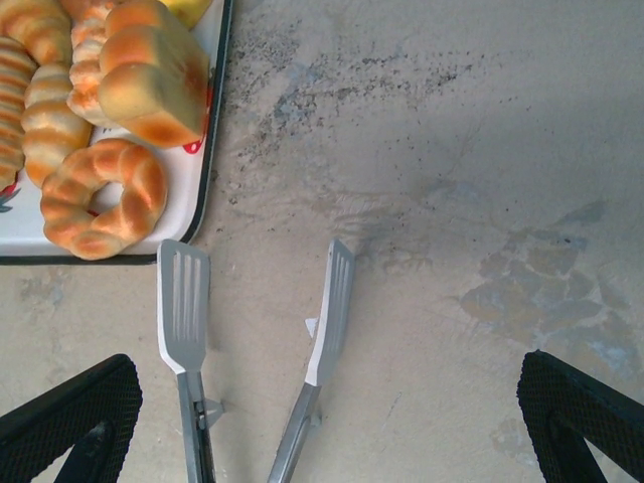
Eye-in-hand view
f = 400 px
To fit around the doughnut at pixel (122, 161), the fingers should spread 10.3 cm.
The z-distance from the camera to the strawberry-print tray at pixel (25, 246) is 35.0 cm.
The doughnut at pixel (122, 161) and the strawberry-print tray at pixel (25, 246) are 12.9 cm apart.
